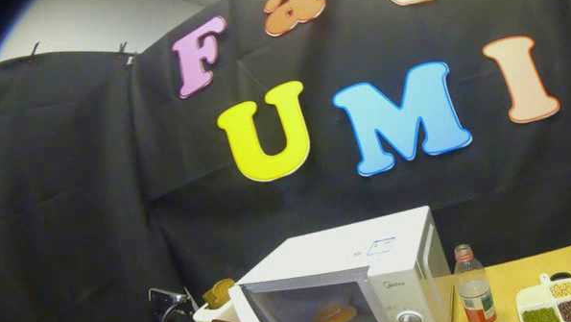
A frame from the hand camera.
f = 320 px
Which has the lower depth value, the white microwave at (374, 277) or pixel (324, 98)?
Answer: The white microwave at (374, 277) is nearer.
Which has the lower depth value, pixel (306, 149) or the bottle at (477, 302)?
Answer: The bottle at (477, 302) is nearer.
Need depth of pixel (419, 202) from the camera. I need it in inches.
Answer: Somewhere near 29.9 in.
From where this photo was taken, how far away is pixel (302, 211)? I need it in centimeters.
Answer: Estimated at 94.8 cm.
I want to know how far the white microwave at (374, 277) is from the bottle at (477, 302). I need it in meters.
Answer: Around 0.200 m, point to point.
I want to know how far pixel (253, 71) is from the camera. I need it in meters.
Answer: 1.023 m.
